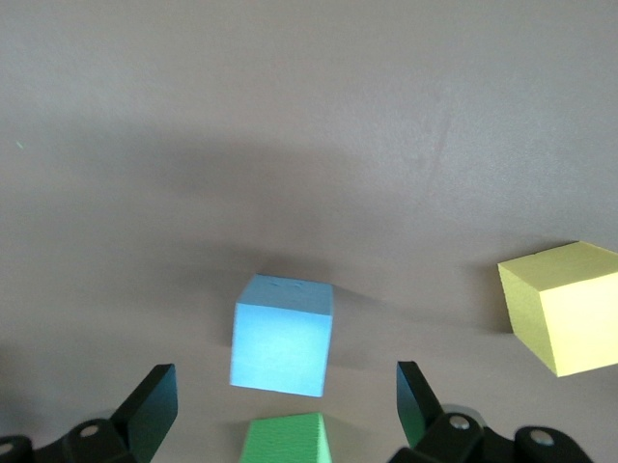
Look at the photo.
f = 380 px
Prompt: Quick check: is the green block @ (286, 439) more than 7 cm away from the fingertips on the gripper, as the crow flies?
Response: Yes.

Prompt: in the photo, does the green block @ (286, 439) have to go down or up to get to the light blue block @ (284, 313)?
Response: Up.

